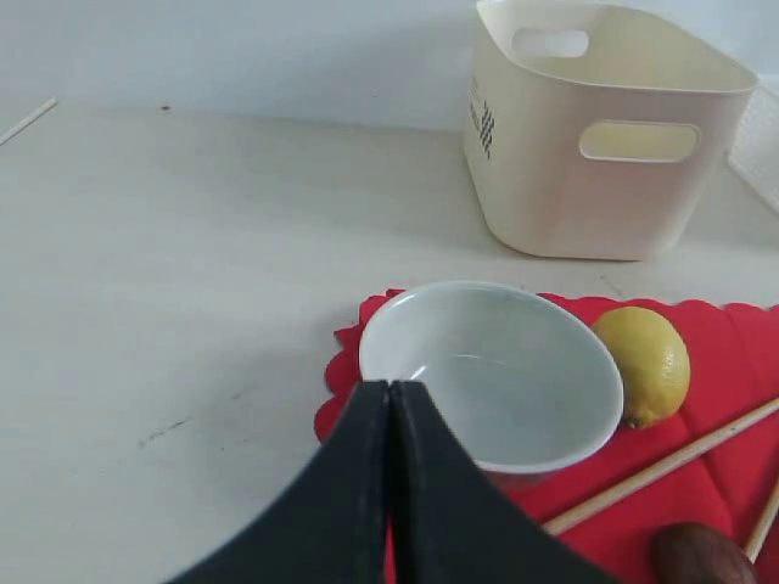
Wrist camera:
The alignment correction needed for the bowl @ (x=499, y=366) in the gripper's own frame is 64 mm right and 106 mm down.
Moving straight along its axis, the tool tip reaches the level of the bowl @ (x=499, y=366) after 205 mm.
